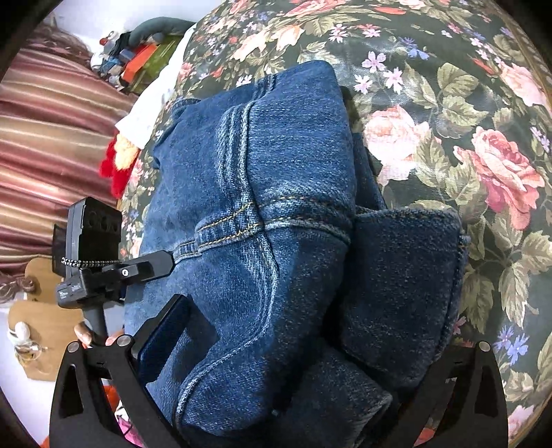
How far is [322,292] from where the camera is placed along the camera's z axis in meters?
0.071

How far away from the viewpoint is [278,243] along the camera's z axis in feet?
0.244

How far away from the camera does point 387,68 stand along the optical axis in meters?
0.085

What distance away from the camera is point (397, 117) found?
93 millimetres

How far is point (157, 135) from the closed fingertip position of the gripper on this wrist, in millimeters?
373

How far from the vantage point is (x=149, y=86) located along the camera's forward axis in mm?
474

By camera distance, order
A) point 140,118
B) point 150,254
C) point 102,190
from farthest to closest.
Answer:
point 102,190, point 140,118, point 150,254

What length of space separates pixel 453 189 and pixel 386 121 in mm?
54

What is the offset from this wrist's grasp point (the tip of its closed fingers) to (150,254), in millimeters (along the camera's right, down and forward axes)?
(-92, -21, 2)

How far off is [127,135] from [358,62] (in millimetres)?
642

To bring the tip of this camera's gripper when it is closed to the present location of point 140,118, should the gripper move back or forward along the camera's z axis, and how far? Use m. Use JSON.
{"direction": "forward", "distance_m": 0.331}

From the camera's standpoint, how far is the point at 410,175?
0.296ft

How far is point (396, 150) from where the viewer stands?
9.5 centimetres

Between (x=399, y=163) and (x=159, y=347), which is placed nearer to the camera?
(x=159, y=347)

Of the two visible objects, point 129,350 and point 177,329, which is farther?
point 177,329

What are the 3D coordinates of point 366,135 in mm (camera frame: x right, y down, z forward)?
(51, -55, 105)

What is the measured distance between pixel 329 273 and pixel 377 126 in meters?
0.090

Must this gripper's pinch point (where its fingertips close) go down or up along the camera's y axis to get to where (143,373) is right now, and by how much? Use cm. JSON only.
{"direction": "down", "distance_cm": 1.8}

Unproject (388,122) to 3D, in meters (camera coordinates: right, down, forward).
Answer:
(0.063, -0.062, 0.097)

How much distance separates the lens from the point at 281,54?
0.121 metres

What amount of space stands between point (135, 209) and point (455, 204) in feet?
1.524

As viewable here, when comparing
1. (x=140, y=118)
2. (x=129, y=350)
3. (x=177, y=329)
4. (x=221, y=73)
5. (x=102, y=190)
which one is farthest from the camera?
(x=102, y=190)

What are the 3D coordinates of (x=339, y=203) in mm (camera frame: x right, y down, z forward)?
(22, -10, 71)

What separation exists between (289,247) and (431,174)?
3.22 inches

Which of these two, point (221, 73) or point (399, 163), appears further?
point (221, 73)

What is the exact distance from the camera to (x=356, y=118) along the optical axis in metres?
0.108

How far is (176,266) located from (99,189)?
1763 mm
